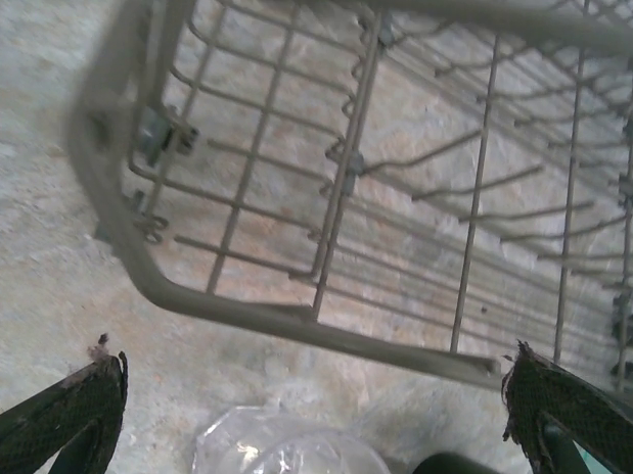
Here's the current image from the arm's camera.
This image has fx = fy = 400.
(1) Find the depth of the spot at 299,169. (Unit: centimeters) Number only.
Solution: 26.8
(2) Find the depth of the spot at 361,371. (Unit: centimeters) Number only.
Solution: 27.3
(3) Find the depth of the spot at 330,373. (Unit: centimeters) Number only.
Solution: 26.2
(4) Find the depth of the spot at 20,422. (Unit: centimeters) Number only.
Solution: 6.3
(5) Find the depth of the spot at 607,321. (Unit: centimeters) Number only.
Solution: 41.0
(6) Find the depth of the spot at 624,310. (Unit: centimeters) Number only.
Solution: 42.6
